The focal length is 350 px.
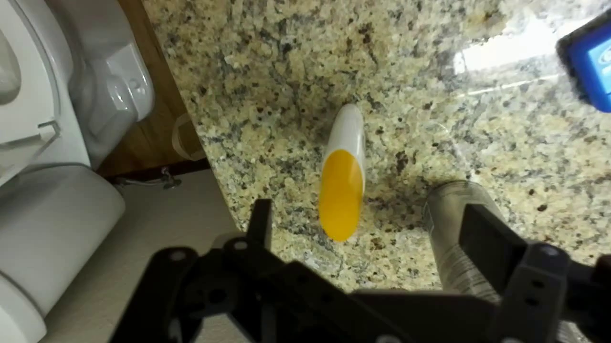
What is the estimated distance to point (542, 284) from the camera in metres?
0.09

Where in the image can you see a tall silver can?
(458, 228)

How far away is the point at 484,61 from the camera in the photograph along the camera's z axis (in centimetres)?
22.6

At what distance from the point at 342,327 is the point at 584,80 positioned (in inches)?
9.07

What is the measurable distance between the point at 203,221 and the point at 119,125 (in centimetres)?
50.8

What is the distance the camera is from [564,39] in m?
0.21

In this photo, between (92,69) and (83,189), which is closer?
(83,189)

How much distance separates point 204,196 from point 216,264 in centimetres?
103.7

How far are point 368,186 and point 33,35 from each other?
34.08 inches

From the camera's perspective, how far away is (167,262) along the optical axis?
10.3 centimetres

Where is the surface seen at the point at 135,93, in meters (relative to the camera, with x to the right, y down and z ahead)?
(-0.603, -0.284, 1.246)

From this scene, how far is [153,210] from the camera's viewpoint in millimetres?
1060

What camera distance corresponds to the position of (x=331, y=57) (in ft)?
0.79

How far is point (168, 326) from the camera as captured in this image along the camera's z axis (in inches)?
3.17

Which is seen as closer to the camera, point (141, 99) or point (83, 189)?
point (83, 189)

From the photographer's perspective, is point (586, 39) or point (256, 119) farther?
point (256, 119)

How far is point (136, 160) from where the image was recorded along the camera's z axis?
55.38 inches

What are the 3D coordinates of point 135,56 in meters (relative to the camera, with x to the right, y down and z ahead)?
(-0.575, -0.397, 1.188)

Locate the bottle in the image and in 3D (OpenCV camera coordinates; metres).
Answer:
[347, 129], at (0.024, -0.026, 0.204)
